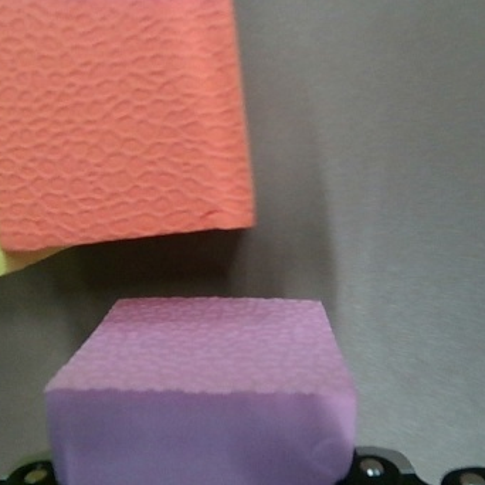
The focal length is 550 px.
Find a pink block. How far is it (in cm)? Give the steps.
Position in the image: (202, 411)
Edge pixels: (50, 425), (353, 425)
Size in the image = 353 − 50 = 303 px
Actual size ≈ 5.7 cm
Distance from the camera = focal length × actual size ÷ size in the image = 550 × 5.7 ÷ 303 = 10.3 cm
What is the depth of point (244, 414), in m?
0.101
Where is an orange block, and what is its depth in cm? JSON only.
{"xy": [107, 78], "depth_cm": 12.4}
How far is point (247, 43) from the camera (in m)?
0.184
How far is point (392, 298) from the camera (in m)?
0.191
